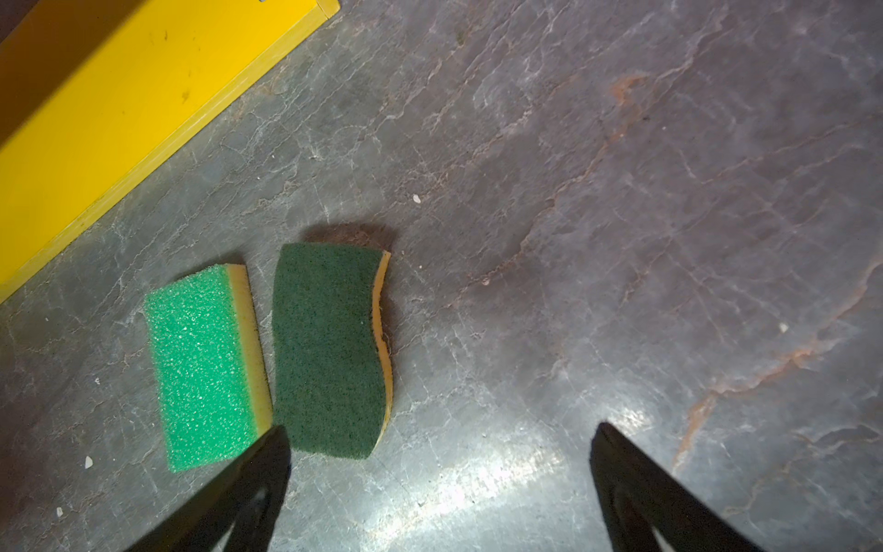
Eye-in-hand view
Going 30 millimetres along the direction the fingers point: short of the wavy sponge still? Yep.
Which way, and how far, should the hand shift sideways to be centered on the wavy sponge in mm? 57 millimetres left.
